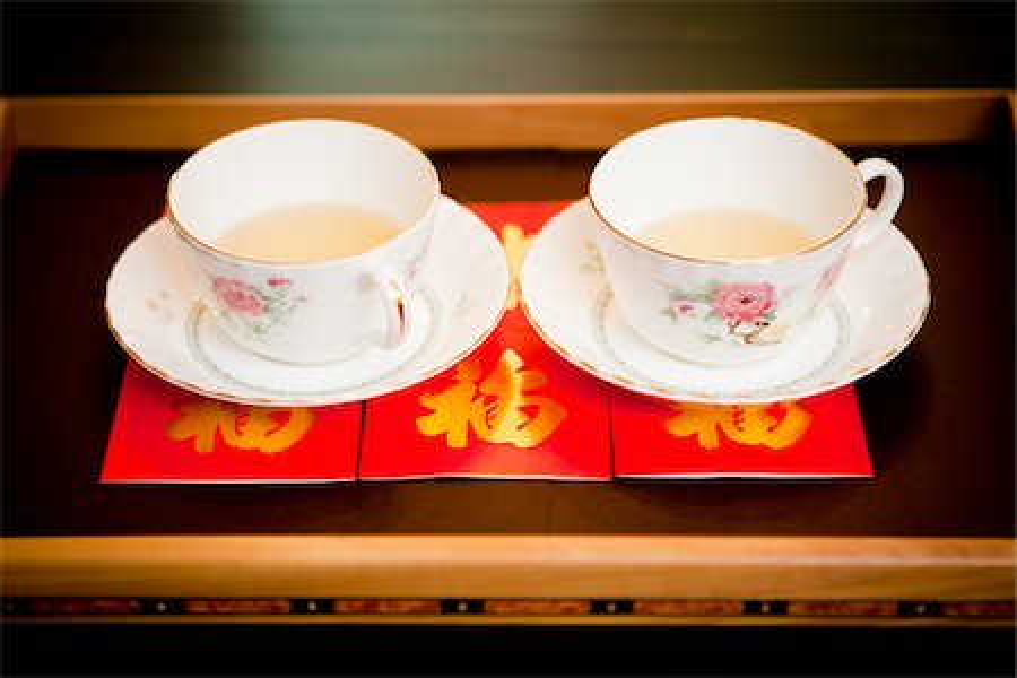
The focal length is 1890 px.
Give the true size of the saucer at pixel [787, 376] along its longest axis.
5.6 in
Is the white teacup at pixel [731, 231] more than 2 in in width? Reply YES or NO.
YES
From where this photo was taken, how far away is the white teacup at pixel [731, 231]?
27.9 in
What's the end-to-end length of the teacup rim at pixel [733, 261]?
3.7 in
